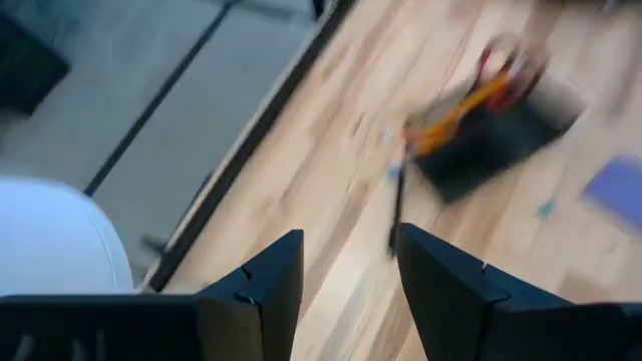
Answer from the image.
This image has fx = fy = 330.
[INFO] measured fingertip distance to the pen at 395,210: 15 in.
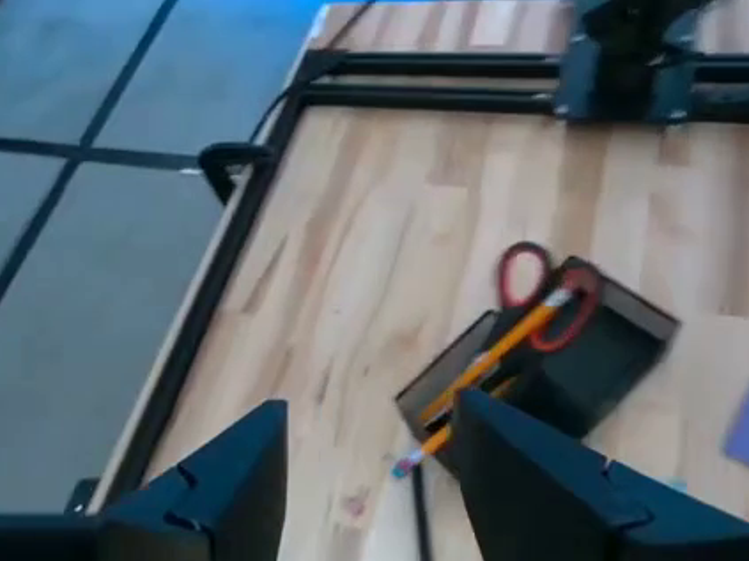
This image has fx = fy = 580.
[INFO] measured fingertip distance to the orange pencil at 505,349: 12 in.
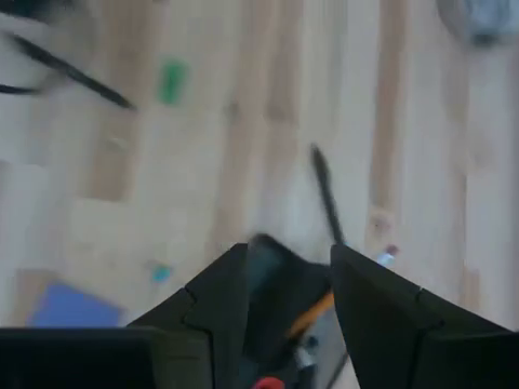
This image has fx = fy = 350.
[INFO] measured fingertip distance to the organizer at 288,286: 11 in.
